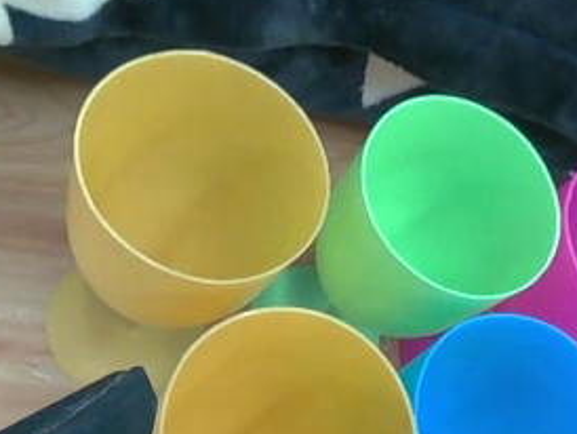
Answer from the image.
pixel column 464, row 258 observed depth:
0.353 metres.
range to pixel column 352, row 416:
0.278 metres.
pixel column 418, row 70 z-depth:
0.392 metres.
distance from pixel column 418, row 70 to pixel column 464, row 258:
0.096 metres.
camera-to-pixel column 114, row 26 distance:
0.348 metres.
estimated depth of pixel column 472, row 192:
0.346 metres.
